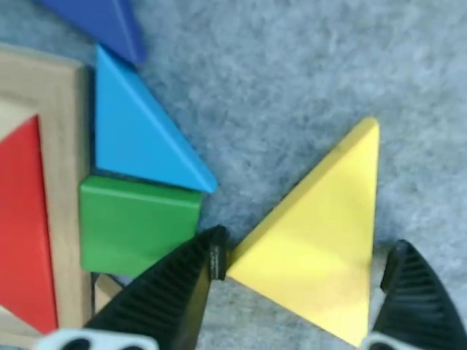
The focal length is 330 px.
Prompt: Determine whether the green square located at column 133, row 222 is narrower than 17 mm.
Response: no

Prompt: Say the depth of the green square located at column 133, row 222.
Response: The depth is 102 mm.

